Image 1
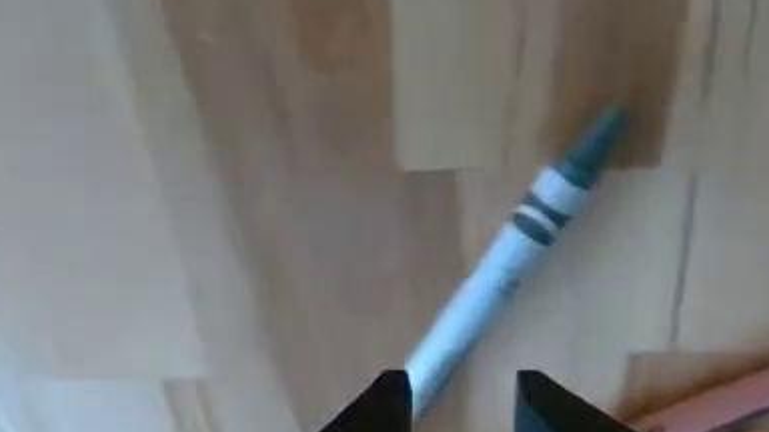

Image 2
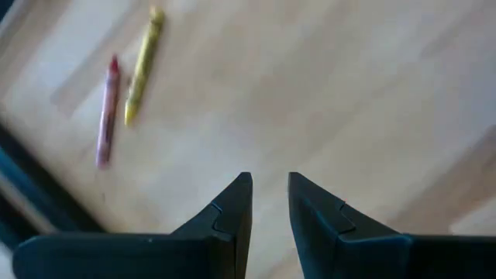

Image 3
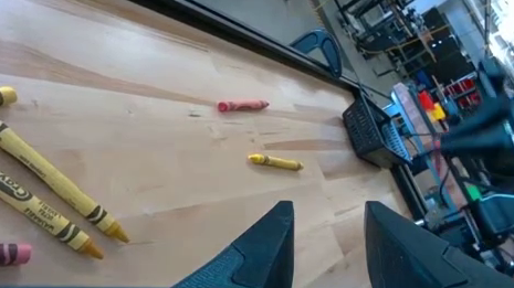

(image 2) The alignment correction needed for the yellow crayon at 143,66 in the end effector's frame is 9.3 cm left and 4.4 cm up.
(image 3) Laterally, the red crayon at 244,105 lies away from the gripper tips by 6.9 cm left.
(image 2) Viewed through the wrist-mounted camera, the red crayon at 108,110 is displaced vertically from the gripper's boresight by 0.9 cm up.
